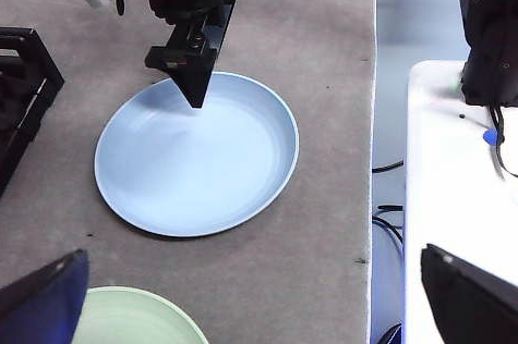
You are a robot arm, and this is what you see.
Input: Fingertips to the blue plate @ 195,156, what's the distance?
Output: ~37.7 cm.
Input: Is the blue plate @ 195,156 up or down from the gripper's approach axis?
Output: Down.
